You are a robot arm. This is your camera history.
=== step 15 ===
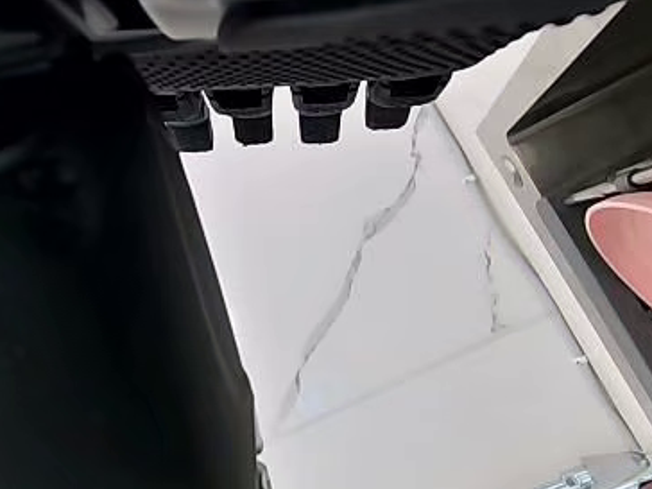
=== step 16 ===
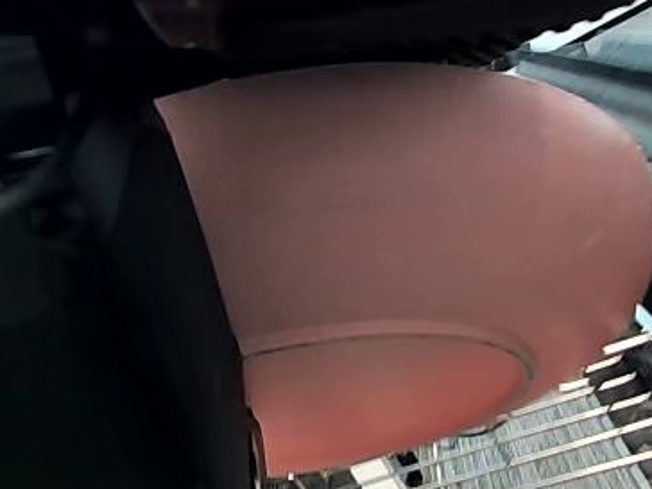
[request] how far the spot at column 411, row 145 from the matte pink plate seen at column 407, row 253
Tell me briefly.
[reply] approx 1.8 cm
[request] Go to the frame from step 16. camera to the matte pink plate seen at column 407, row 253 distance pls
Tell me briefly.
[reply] I'd estimate 9.2 cm.
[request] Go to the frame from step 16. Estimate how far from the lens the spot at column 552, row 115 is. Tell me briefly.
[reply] Around 9.9 cm.
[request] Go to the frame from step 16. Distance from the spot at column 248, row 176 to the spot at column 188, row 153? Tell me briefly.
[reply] Close to 1.0 cm.
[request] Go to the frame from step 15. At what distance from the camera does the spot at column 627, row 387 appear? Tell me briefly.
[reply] Approximately 46.7 cm.
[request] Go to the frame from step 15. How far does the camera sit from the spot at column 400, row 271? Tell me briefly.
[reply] Approximately 56.0 cm.
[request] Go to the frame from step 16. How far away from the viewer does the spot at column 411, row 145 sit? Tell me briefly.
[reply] 8.9 cm from the camera.
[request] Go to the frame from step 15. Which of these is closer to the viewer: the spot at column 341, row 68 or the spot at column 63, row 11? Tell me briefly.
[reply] The spot at column 63, row 11 is closest.
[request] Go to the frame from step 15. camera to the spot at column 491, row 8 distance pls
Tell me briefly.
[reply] Close to 6.1 cm.
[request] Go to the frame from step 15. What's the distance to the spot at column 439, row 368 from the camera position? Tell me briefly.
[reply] The depth is 55.3 cm.
